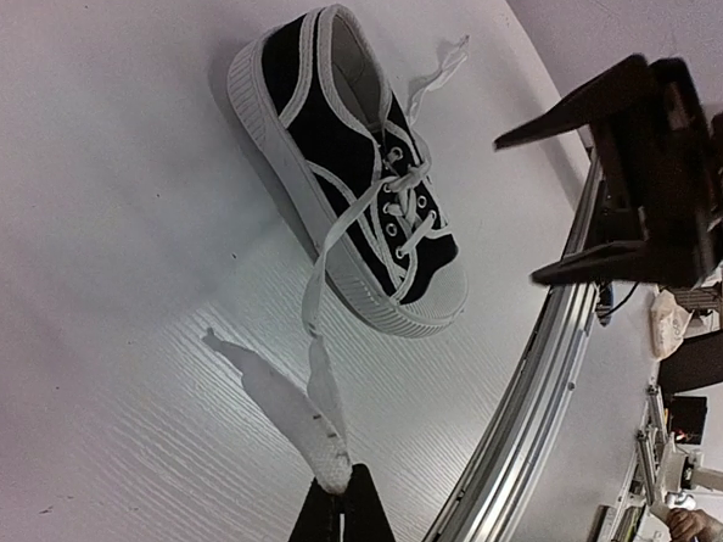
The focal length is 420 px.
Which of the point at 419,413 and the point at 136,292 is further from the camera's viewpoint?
the point at 419,413

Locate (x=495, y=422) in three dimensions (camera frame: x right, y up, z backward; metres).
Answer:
(0.141, -0.156, -0.398)

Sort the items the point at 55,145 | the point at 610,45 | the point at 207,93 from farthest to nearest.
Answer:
1. the point at 610,45
2. the point at 207,93
3. the point at 55,145

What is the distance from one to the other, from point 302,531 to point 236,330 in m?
0.189

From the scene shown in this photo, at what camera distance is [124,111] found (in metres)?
0.207

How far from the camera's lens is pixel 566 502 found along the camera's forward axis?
0.500m

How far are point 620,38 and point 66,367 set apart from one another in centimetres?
78.9

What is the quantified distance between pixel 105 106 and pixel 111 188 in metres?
0.051

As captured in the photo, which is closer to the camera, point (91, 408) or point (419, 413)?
point (91, 408)

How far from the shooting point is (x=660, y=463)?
0.778 m

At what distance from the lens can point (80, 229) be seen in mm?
189

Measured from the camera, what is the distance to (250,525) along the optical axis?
0.231 meters

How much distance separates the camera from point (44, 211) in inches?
6.93

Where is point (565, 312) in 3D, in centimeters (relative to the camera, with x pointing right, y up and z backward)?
(26.5, -5.4, -49.5)

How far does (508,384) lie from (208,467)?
0.316 m

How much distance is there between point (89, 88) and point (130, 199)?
0.248 feet

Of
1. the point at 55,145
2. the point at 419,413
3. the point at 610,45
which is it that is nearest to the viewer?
the point at 55,145

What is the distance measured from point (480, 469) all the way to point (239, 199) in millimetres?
343

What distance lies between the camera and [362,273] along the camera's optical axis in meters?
0.266

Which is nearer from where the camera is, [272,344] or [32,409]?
[32,409]

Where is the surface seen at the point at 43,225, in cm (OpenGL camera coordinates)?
(-16.9, 2.4, -17.6)

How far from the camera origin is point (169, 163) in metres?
0.224

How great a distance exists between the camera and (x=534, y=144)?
51.2 centimetres
